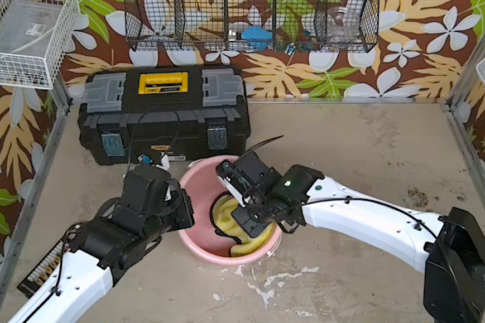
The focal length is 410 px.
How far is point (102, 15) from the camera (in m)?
1.048
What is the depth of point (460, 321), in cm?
48.7
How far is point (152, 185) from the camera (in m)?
0.593
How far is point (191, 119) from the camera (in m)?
0.964
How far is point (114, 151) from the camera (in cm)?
99.7
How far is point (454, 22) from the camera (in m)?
1.066
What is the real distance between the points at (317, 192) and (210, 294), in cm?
41.7
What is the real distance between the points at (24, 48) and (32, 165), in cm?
38.7
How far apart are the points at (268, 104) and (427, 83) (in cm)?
48.4
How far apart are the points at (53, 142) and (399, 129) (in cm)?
100.9
